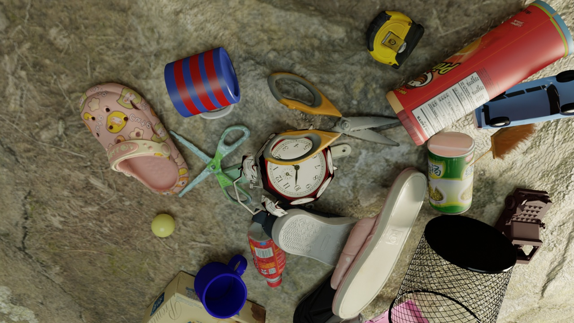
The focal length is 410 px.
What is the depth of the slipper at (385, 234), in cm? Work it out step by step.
Edges: (420, 172), (342, 319)
True span parallel to the image plane ≈ 27.6 cm
Span in pixels = √((420 - 342)² + (319 - 172)²) = 166 px
Depth = focal length · true span / span in pixels = 410 · 27.6 / 166 = 68.2 cm
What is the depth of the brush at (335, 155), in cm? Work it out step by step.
Edges: (227, 176), (350, 152)
True span parallel to the image plane ≈ 20.2 cm
Span in pixels = √((350 - 227)² + (176 - 152)²) = 125 px
Depth = focal length · true span / span in pixels = 410 · 20.2 / 125 = 66.3 cm
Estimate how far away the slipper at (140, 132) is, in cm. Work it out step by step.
Edges: (99, 84), (167, 194)
True span parallel to the image plane ≈ 18.7 cm
Span in pixels = √((167 - 99)² + (194 - 84)²) = 129 px
Depth = focal length · true span / span in pixels = 410 · 18.7 / 129 = 59.4 cm
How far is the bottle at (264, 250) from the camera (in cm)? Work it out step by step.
Edges: (247, 232), (281, 279)
True span parallel to the image plane ≈ 10.5 cm
Span in pixels = √((281 - 247)² + (279 - 232)²) = 58 px
Depth = focal length · true span / span in pixels = 410 · 10.5 / 58 = 74.2 cm
